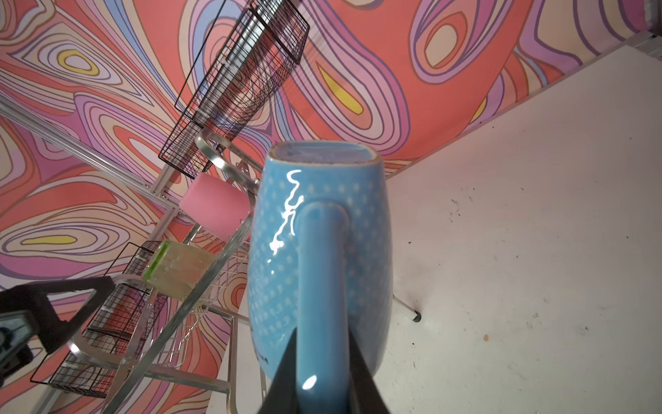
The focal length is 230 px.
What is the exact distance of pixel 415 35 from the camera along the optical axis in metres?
0.440

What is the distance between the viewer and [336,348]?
0.207 feet

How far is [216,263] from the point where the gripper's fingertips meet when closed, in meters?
0.184

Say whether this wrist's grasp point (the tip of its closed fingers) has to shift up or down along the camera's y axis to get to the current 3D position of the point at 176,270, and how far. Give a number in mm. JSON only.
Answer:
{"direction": "down", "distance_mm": 38}

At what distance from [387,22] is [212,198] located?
434mm

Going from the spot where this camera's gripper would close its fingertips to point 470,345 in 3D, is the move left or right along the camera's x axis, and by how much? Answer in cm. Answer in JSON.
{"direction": "right", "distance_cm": 21.2}

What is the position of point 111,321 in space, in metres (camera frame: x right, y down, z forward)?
(-0.581, 0.304, 0.651)

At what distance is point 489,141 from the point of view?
1.513 feet

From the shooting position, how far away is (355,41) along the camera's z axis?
18.25 inches

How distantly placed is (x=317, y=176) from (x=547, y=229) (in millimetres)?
404

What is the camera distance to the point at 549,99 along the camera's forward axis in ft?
1.364

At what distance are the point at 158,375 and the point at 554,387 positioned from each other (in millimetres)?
503

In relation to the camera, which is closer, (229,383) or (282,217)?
(282,217)

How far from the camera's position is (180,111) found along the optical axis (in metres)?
0.634

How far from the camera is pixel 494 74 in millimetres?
458

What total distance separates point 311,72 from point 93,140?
74.7 centimetres

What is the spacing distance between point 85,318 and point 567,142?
0.658 meters

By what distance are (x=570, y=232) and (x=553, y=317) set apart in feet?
0.357

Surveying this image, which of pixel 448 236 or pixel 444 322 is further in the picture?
pixel 448 236

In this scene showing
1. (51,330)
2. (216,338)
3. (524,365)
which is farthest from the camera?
(216,338)

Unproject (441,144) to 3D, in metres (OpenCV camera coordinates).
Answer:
(0.308, -0.144, 0.574)

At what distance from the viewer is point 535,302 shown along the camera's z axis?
11.53 inches

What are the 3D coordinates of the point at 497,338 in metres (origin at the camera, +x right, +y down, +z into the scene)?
(0.236, 0.162, 0.302)

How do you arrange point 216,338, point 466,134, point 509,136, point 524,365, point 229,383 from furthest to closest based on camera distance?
point 216,338 → point 466,134 → point 509,136 → point 229,383 → point 524,365

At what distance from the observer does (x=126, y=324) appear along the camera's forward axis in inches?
26.32

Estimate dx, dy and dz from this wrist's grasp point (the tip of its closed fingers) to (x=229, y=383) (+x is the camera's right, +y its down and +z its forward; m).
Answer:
(-0.155, 0.244, 0.314)

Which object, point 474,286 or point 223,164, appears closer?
point 223,164
